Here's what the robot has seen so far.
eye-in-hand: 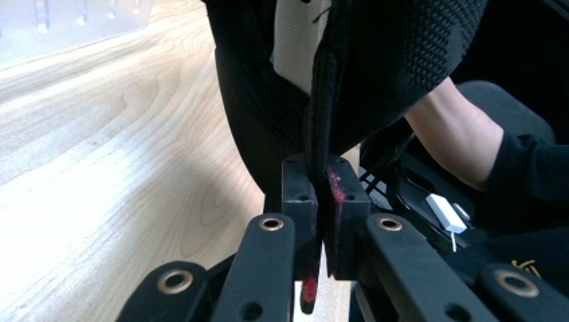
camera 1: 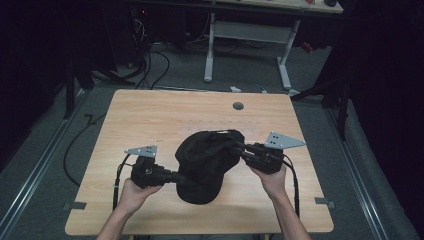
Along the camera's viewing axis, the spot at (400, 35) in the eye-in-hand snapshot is 79mm out.
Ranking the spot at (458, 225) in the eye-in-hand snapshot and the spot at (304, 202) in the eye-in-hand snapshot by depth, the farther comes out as the spot at (458, 225) in the eye-in-hand snapshot.
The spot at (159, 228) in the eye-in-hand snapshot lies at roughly 207mm from the camera.
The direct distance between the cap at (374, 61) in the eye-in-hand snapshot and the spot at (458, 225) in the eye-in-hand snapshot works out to 954mm.
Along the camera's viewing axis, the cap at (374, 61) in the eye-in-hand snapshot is 85mm out.
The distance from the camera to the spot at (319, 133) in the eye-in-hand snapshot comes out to 90mm.
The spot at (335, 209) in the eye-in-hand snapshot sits 79mm from the camera.
